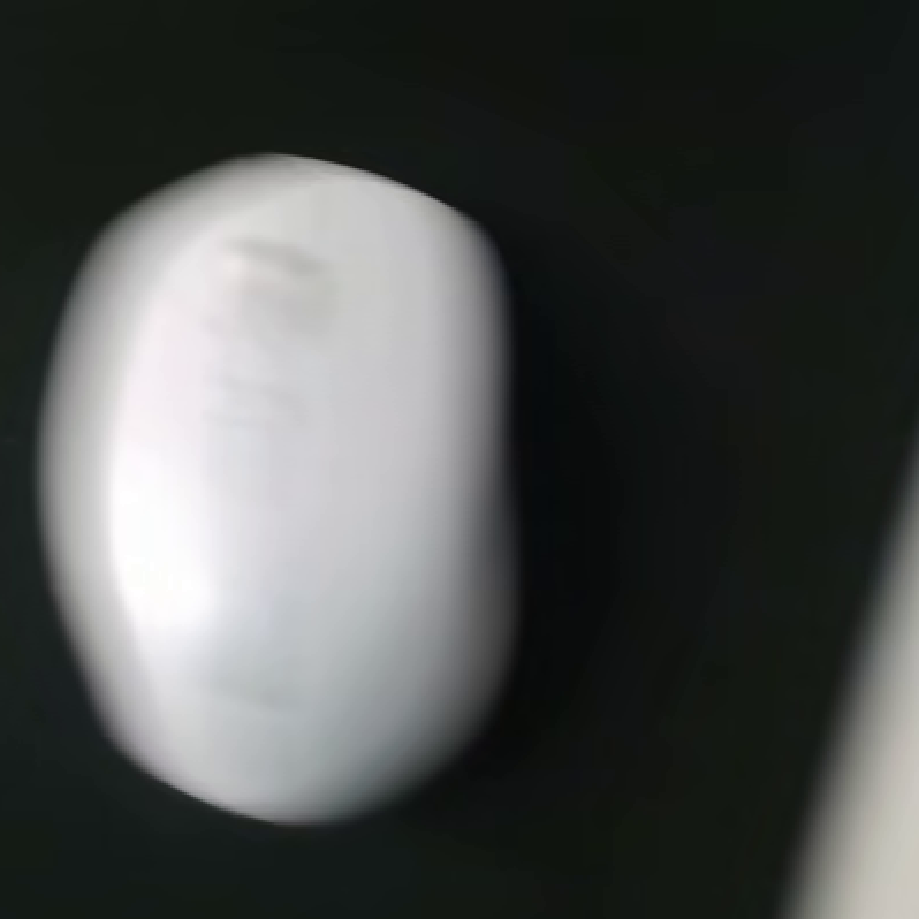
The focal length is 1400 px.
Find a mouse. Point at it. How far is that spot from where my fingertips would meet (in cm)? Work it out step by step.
Where the fingertips would meet: at (455, 904), depth ≈ 12.0 cm
Mouse: at (279, 484), depth ≈ 21.8 cm
Ahead = object depth - fingertip depth = 21.8 - 12.0 = 9.8 cm
Right of the fingertips ≈ -2.5 cm
Down from the fingertips ≈ -4.1 cm
Distance = √(ahead² + right² + down²) = √(9.8² + (-2.5)² + (-4.1)²) = 10.9 cm
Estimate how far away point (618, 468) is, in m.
0.239
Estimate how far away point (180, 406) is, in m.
0.227
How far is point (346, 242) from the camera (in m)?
0.232
